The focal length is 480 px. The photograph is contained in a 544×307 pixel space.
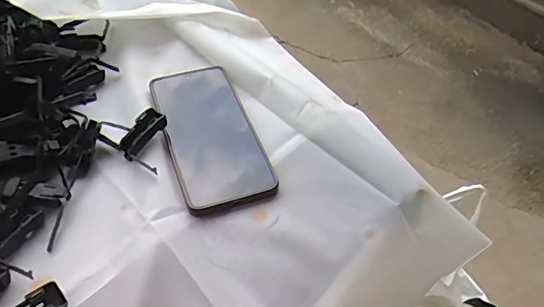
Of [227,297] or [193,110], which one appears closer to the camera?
[227,297]

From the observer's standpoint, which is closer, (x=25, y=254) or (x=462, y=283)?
(x=25, y=254)

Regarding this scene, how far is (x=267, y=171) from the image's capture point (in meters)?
0.407

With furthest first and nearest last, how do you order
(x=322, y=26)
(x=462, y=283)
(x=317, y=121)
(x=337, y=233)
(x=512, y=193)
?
(x=322, y=26), (x=512, y=193), (x=462, y=283), (x=317, y=121), (x=337, y=233)

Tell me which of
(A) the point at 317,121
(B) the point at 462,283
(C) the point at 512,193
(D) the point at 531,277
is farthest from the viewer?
(C) the point at 512,193

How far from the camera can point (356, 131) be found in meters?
0.450

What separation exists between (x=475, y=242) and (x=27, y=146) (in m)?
0.367

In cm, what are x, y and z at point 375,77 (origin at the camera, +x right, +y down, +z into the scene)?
(30.2, -22.2, 140.5)

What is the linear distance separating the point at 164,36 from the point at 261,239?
275 mm

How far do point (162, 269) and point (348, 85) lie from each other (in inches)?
45.24

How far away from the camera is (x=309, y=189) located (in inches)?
15.74

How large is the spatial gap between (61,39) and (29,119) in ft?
0.520

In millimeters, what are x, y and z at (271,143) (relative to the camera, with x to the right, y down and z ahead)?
(0, -9, 434)

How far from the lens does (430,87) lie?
1411 millimetres

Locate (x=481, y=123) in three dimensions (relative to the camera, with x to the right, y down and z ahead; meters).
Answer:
(0.588, -0.085, 1.343)

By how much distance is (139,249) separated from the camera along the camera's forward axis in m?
0.348

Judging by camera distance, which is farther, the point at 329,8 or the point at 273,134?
the point at 329,8

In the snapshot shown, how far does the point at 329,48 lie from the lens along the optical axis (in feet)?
4.871

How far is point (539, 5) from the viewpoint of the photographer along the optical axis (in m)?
1.513

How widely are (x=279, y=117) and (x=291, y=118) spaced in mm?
12

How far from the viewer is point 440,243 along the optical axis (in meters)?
0.380

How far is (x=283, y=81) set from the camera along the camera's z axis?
47.7 cm

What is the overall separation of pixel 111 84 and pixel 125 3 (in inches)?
3.94
